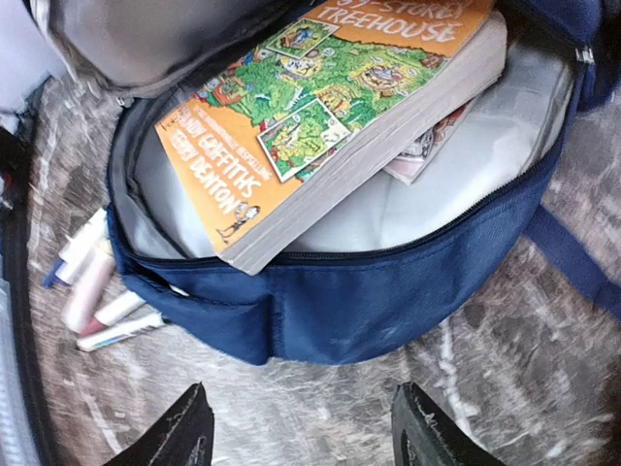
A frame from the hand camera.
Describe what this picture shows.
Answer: An open blue bag with a pale grey lining holds a colourful paperback book, with several markers lying beside it on a marbled grey surface and two black gripper fingers at the bottom edge.
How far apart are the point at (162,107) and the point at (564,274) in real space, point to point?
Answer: about 33.3 cm
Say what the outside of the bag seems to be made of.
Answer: It seems to be made of woven synthetic fabric, such as nylon or polyester.
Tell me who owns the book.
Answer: I can't tell from the photo who owns it.
